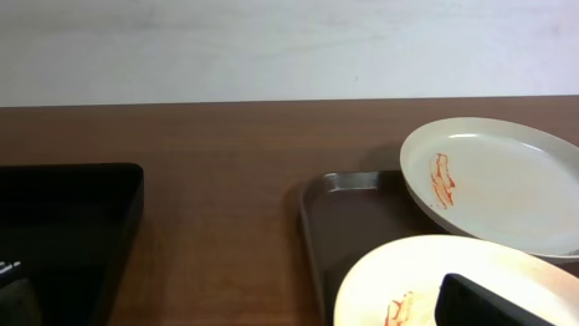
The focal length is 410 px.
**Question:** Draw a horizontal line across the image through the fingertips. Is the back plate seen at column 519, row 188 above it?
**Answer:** Yes.

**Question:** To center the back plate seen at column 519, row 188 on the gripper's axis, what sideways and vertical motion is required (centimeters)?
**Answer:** 27.5 centimetres right, then 12.9 centimetres down.

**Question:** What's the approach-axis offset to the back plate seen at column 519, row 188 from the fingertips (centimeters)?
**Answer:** Around 27.0 centimetres.

